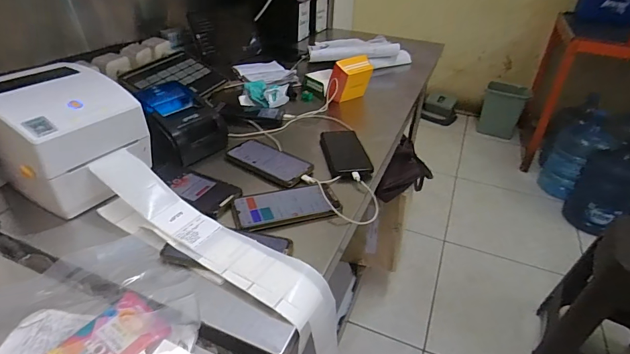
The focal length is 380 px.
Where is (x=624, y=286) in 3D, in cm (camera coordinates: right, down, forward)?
(82.3, 29.0, 99.9)

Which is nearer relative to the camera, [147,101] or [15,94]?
[15,94]

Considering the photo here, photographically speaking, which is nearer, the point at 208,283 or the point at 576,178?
the point at 208,283

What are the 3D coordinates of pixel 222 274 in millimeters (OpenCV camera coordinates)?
(-120, 128, 490)

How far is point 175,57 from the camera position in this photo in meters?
1.058

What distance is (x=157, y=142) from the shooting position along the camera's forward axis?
0.689 m

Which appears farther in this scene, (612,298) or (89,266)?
(612,298)

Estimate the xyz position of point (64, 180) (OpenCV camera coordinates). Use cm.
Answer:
(-36.8, 0.5, 54.9)

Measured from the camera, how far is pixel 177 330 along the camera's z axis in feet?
1.439

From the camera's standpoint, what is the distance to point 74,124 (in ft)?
1.735

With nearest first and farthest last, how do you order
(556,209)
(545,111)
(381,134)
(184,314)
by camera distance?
(184,314) → (381,134) → (556,209) → (545,111)

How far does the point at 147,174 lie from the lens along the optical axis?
587mm

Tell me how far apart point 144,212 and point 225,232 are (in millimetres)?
125

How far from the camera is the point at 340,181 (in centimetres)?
70.9

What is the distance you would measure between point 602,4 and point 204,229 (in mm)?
2755

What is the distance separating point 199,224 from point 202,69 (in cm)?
63.5

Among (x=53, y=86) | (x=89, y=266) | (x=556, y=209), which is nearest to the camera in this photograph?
(x=89, y=266)

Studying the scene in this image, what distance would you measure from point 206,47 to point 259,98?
0.366 meters

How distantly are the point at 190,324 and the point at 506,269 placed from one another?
1.387 m

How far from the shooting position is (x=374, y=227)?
1.274 m

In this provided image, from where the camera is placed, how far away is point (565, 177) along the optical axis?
6.717ft

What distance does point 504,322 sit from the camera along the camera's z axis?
136.4 cm

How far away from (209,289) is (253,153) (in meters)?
0.333
